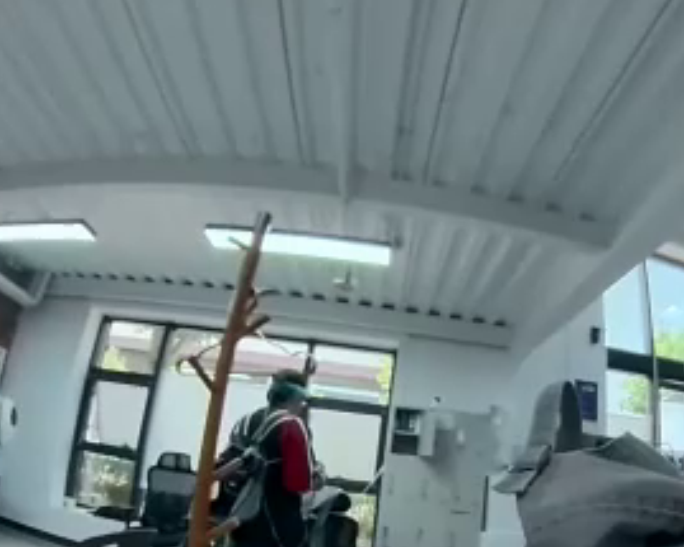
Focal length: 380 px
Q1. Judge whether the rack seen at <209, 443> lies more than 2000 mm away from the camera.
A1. No

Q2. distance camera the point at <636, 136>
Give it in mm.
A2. Estimated at 1663 mm.

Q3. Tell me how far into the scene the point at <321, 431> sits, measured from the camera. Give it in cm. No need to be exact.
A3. Looks like 381 cm.

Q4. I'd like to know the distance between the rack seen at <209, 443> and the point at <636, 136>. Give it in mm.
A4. About 2259 mm apart.

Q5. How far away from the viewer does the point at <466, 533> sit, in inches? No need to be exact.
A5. It's about 104 in away.

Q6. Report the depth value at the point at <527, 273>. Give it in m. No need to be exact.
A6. 3.03 m.

